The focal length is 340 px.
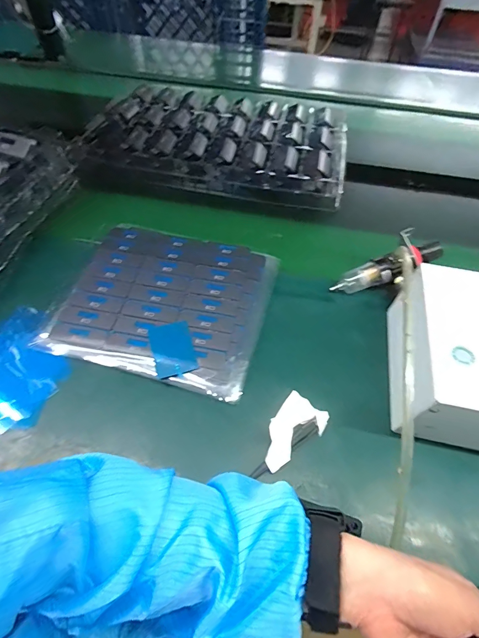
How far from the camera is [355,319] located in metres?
0.468

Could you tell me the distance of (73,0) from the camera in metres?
1.255

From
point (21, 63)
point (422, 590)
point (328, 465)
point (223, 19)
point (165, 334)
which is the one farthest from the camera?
point (223, 19)

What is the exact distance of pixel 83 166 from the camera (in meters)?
0.659

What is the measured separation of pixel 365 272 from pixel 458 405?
0.732 feet

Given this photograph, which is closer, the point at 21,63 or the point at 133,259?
the point at 133,259

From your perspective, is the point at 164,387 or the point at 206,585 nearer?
the point at 206,585

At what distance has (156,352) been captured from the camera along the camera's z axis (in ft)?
1.349

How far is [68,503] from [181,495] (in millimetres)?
76

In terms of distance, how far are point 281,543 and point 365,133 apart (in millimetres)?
912

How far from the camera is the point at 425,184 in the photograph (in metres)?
0.661

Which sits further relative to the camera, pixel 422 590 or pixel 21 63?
pixel 21 63

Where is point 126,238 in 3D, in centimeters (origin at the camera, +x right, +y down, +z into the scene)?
(-17.4, -12.4, 52.1)

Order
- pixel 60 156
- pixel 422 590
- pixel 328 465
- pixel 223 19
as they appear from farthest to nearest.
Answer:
1. pixel 223 19
2. pixel 60 156
3. pixel 328 465
4. pixel 422 590

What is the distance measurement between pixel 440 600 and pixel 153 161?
687 millimetres

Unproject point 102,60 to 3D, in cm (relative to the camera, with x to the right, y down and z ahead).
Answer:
(-45.3, -85.6, 111.9)

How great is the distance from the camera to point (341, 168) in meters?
0.638

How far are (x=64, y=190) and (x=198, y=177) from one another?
229mm

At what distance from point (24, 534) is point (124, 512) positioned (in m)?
0.058

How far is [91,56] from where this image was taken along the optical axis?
1088 millimetres

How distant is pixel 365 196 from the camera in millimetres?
651

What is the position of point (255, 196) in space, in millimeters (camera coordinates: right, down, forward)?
(29, -226, 623)

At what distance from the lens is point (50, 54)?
3.384 ft
